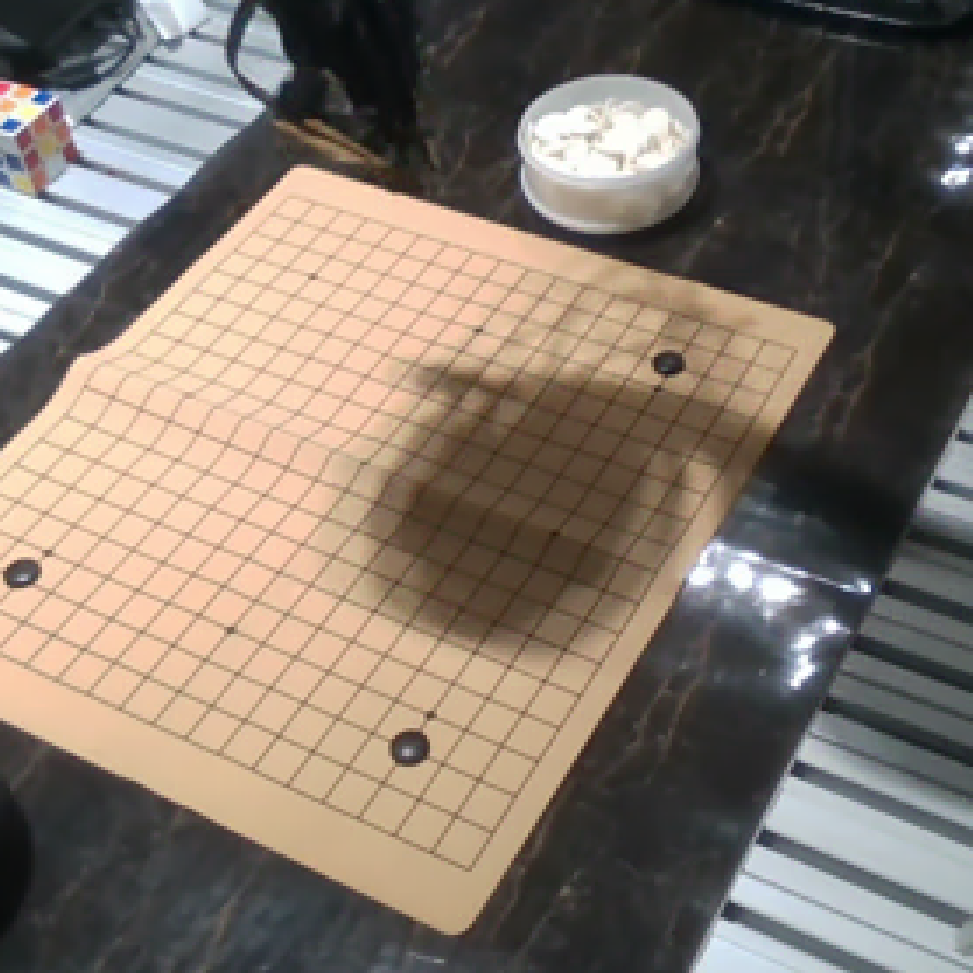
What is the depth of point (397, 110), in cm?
82.2
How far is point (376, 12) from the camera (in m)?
0.78
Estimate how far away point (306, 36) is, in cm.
73.9
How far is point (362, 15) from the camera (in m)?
0.77
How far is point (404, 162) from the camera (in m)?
0.82
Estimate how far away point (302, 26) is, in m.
0.74
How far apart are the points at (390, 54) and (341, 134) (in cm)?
5.9
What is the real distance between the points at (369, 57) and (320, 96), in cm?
3.3
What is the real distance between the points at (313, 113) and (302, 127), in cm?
1.7
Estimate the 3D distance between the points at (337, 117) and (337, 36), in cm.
3.7
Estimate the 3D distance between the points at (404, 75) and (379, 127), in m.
0.04
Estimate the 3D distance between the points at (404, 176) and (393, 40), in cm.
7.1
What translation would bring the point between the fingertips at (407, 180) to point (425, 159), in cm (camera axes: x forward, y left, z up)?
-0.6, -1.0, 1.0
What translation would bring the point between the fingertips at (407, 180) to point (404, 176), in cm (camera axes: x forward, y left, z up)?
-1.8, -0.1, -0.2
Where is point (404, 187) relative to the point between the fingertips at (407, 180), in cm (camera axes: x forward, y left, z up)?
-1.8, 0.0, -0.7
